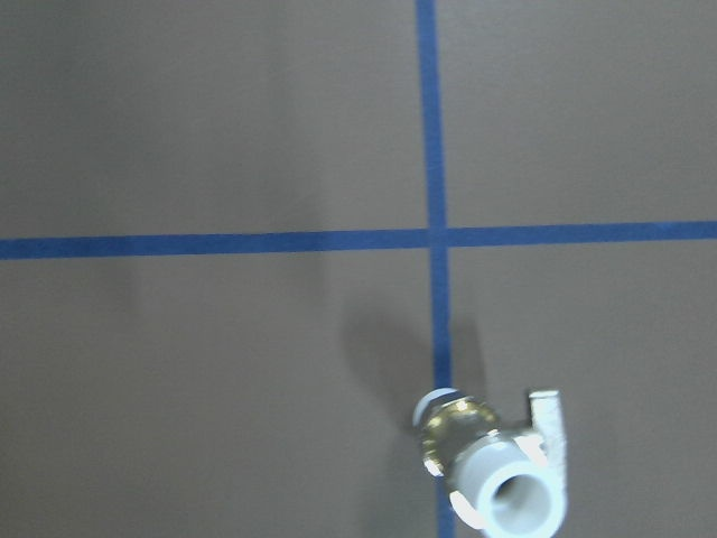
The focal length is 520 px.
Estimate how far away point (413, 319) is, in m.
0.271
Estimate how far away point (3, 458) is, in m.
0.257
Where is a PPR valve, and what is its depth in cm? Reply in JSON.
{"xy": [504, 473], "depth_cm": 18.3}
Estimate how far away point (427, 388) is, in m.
0.274
